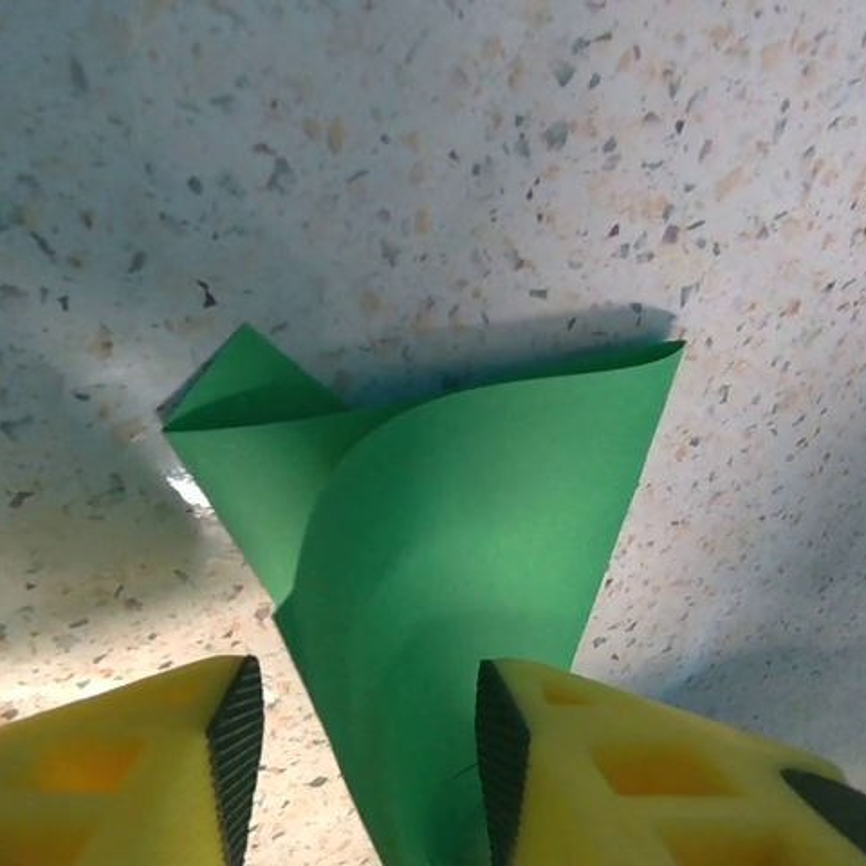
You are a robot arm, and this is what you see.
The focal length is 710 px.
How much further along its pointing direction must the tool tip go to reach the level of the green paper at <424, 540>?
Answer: Approximately 0.024 m
